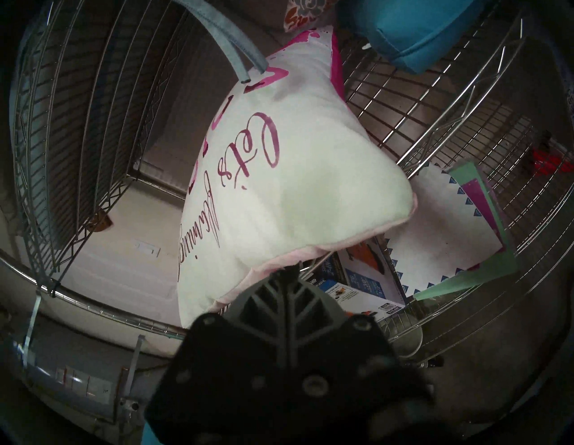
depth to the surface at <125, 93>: 14.4in
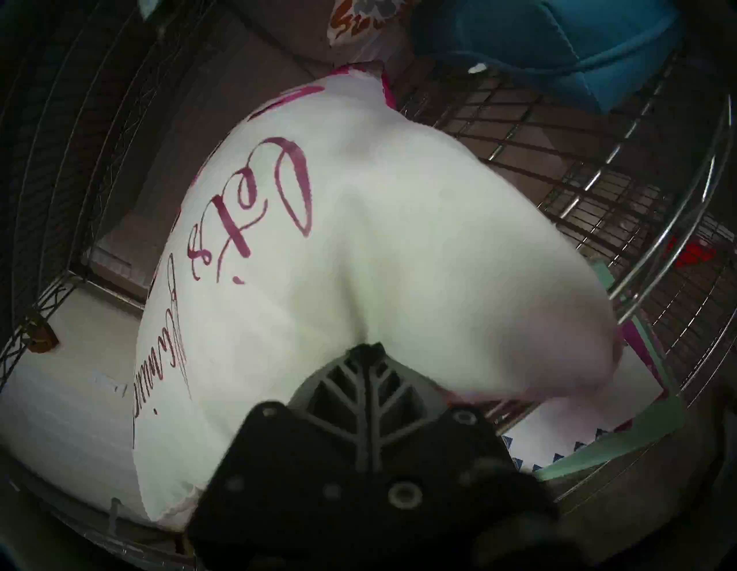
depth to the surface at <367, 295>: 4.2in
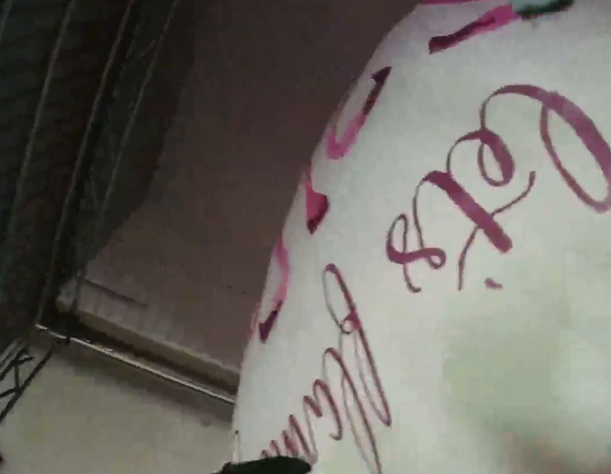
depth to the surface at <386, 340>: 8.1in
